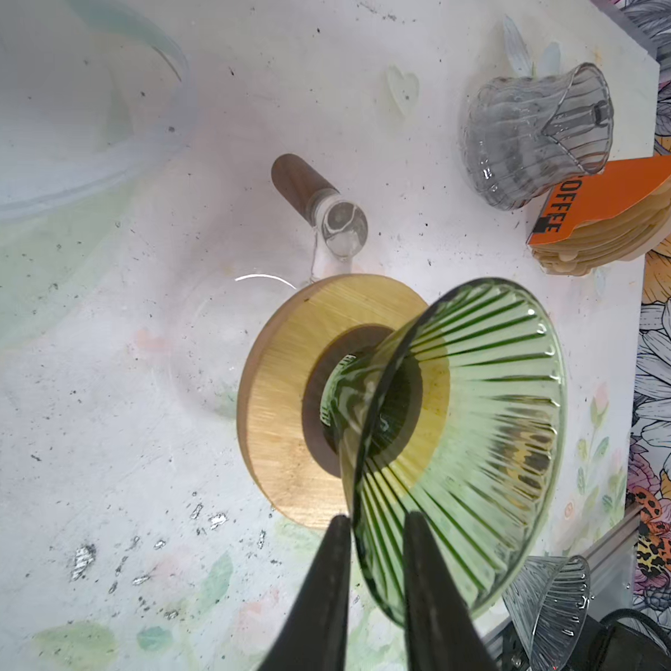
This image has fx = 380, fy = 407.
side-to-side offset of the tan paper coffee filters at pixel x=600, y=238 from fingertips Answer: right 23.7cm
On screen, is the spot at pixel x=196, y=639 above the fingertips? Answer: no
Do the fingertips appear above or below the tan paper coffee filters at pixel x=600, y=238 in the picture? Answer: below
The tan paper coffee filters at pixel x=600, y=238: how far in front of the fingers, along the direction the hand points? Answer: 32.6cm
